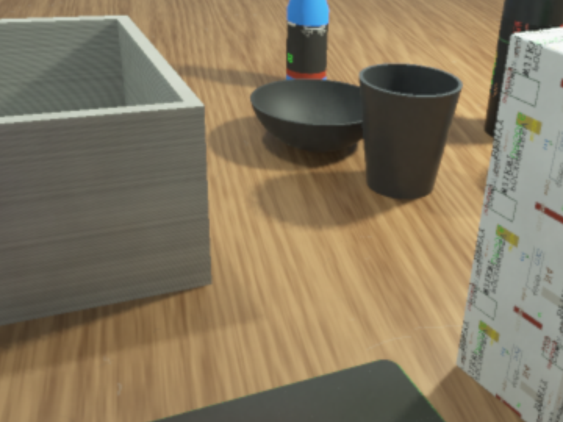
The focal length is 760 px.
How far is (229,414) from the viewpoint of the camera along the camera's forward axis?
14.91 inches

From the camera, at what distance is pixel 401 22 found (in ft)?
3.697

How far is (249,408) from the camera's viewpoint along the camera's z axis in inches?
15.06

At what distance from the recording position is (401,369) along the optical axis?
0.409 meters

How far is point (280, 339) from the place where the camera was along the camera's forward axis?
0.446m

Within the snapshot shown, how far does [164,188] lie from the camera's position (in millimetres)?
457

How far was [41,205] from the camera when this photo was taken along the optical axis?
43.6cm

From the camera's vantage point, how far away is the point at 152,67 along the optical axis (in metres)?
0.512
